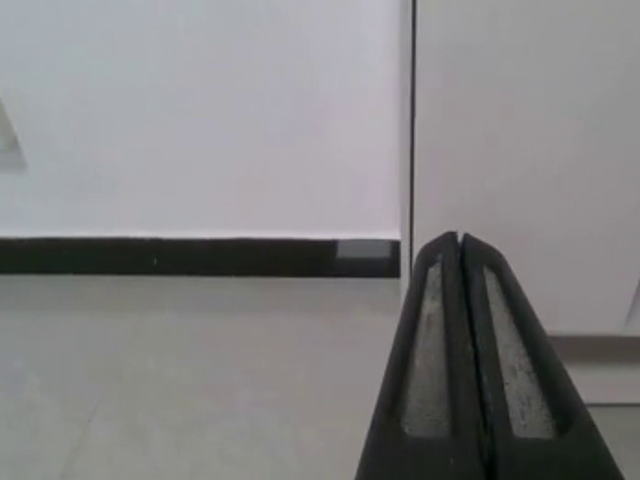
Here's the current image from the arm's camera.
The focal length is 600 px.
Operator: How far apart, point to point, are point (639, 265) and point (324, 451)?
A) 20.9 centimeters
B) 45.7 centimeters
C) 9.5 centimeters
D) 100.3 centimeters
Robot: B) 45.7 centimeters
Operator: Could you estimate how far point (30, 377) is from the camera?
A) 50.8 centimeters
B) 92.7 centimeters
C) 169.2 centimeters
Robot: B) 92.7 centimeters
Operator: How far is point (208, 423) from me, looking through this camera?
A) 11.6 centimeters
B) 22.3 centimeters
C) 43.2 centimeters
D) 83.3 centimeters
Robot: D) 83.3 centimeters
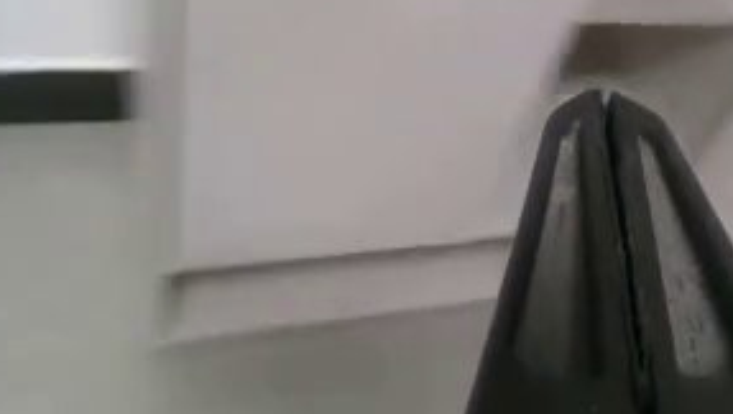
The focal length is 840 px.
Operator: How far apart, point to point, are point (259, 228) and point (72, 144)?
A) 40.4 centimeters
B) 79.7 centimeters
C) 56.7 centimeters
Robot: A) 40.4 centimeters
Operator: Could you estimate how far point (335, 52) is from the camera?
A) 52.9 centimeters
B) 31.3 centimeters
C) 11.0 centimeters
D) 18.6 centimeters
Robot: A) 52.9 centimeters
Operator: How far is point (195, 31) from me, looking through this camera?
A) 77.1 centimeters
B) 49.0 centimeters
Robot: B) 49.0 centimeters
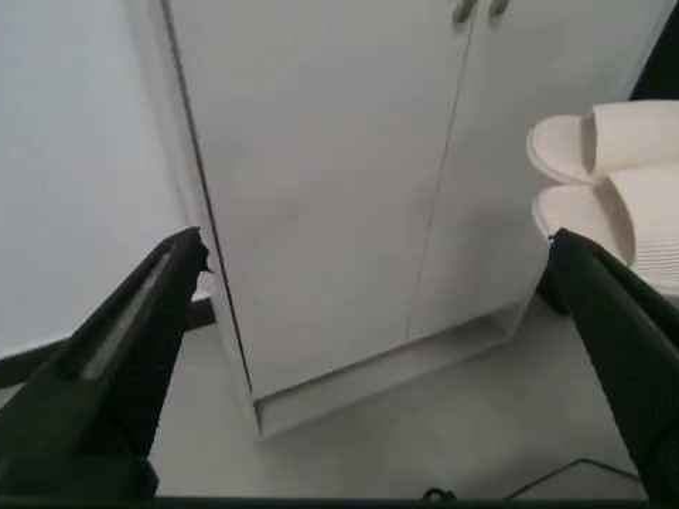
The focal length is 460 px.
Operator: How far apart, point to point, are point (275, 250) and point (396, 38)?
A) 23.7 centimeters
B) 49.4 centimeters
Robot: A) 23.7 centimeters
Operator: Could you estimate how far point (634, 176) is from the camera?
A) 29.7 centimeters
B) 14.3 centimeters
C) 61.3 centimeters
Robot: A) 29.7 centimeters
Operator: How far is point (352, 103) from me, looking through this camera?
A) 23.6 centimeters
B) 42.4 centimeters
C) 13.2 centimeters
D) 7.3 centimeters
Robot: B) 42.4 centimeters
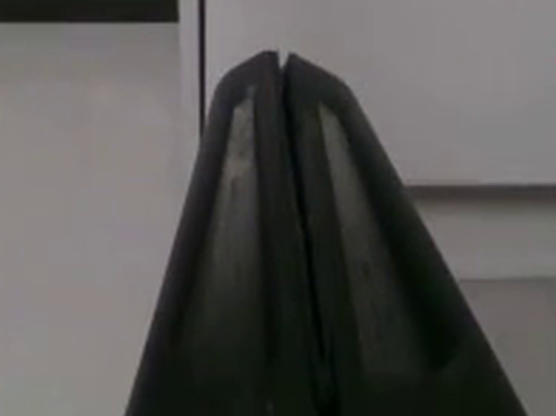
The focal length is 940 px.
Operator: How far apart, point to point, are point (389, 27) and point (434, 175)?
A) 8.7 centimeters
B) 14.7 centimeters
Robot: B) 14.7 centimeters
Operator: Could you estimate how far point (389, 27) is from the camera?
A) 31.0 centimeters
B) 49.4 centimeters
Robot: B) 49.4 centimeters
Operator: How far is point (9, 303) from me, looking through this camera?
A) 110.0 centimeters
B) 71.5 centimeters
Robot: B) 71.5 centimeters
